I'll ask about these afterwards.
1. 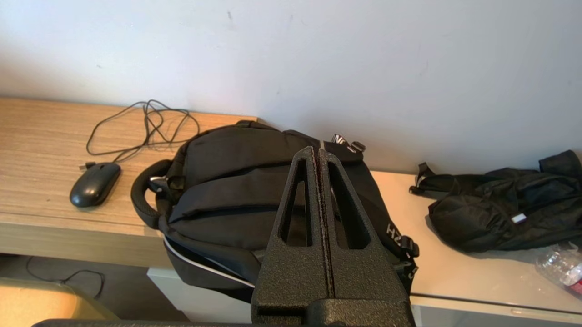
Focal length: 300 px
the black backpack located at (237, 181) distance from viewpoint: 18.8 in
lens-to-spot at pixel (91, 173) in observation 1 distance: 24.5 in
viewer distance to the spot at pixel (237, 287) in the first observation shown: 17.1 in
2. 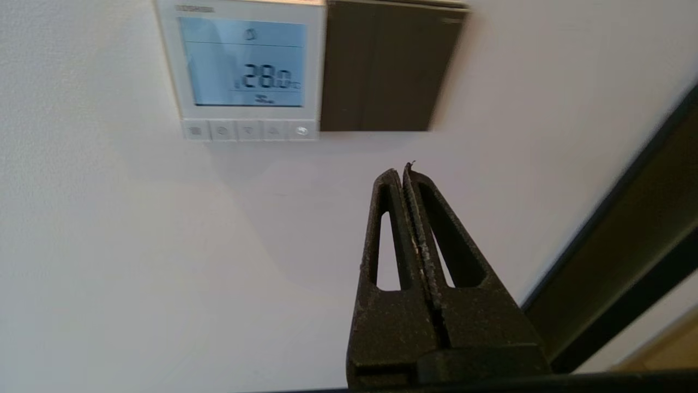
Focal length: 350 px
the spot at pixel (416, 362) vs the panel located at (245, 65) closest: The spot at pixel (416, 362)
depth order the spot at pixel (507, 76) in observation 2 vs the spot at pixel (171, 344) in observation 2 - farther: The spot at pixel (171, 344) in observation 2
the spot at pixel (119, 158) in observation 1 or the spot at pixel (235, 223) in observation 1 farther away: The spot at pixel (119, 158) in observation 1
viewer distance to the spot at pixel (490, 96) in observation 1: 25.8 in
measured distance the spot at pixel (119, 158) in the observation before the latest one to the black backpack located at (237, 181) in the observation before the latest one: 14.9 in
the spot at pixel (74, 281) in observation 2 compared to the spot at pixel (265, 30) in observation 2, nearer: The spot at pixel (265, 30) in observation 2
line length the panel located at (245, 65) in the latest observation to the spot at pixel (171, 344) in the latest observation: 12.7 in
